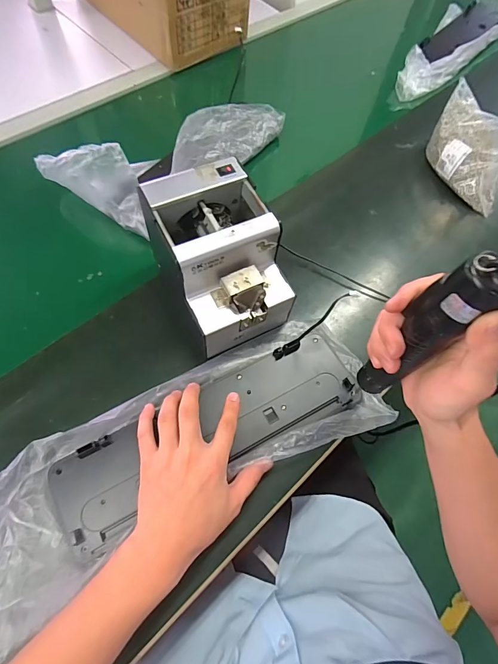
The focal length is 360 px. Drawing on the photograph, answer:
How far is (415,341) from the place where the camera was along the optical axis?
0.295 meters

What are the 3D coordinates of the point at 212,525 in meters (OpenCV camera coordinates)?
(-0.037, 0.192, 0.359)

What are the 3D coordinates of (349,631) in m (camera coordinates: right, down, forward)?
(0.109, 0.324, 0.390)

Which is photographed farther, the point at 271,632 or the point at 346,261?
the point at 346,261

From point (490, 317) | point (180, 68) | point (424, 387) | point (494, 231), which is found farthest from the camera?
point (180, 68)

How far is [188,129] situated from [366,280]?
412 millimetres

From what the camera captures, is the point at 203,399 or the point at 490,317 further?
the point at 203,399

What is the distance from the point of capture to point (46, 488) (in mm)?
390

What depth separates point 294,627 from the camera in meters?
0.391

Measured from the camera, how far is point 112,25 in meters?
0.796

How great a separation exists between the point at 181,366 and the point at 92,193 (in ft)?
0.983

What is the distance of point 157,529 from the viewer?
13.41 inches

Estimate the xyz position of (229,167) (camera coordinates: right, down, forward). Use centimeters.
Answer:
(-2.3, -19.7, 43.1)

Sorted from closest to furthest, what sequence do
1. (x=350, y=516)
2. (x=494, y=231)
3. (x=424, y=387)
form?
(x=424, y=387) < (x=350, y=516) < (x=494, y=231)

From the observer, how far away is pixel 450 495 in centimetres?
34.6

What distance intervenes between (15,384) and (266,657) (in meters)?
0.415

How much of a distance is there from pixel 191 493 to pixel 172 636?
25.5 cm

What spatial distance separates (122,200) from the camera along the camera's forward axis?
0.548 meters

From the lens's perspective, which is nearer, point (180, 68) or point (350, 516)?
point (350, 516)

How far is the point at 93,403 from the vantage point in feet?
1.482

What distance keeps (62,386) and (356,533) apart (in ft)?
1.470

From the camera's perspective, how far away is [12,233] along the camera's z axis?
4.302 feet

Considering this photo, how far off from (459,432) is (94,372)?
41.0 centimetres
